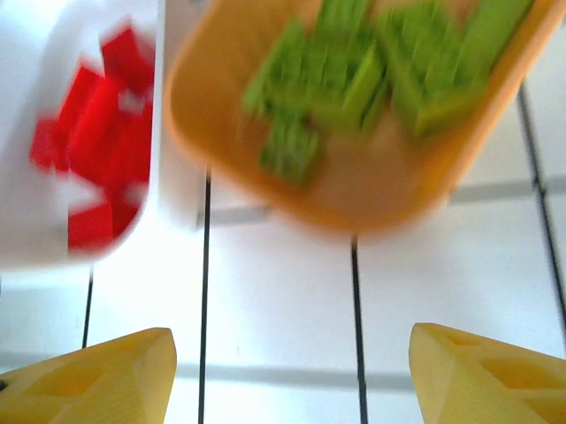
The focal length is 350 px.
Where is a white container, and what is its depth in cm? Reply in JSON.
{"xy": [46, 35], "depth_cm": 29.5}
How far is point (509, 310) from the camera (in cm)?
17.6
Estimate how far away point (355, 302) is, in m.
0.201
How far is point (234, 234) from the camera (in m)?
0.234
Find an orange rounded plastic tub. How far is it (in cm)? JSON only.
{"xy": [374, 185], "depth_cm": 20.8}
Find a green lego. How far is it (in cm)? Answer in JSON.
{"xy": [292, 152], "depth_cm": 20.9}
